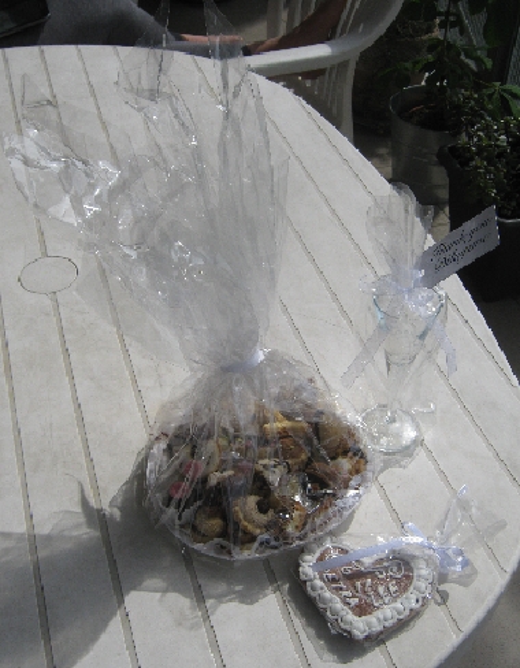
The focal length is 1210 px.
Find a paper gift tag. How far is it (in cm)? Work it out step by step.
Pixel: (460, 248)
Edges: (422, 278), (496, 219)
Size in pixels = sqrt((496 - 422)**2 + (278 - 219)**2) = 95 px
Physical size ~ 7.5 cm
Distance = focal length * physical size / size in pixels = 1210 * 7.5 / 95 = 95.5 cm
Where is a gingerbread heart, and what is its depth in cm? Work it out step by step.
Pixel: (367, 589)
Edges: (303, 582), (431, 593)
Size in pixels = sqrt((431 - 303)**2 + (593 - 582)**2) = 128 px
Physical size ~ 9.7 cm
Distance = focal length * physical size / size in pixels = 1210 * 9.7 / 128 = 91.7 cm
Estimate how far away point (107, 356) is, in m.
1.109
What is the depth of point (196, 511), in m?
0.935
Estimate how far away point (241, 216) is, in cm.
89.0
